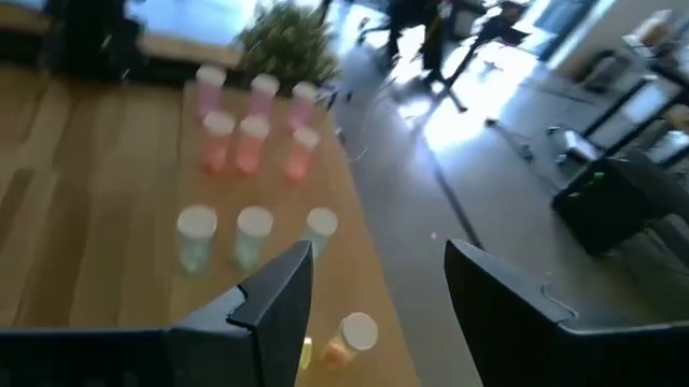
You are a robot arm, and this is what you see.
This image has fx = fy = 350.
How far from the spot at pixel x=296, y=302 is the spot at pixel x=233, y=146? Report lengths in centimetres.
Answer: 36 cm
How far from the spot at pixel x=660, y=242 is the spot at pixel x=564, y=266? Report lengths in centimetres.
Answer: 84 cm
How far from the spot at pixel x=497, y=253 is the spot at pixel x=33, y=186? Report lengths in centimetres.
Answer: 201 cm
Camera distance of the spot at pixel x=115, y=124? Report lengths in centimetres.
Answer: 54 cm
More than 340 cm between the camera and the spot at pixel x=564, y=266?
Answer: no
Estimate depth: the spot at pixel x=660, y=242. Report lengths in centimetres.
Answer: 236 cm
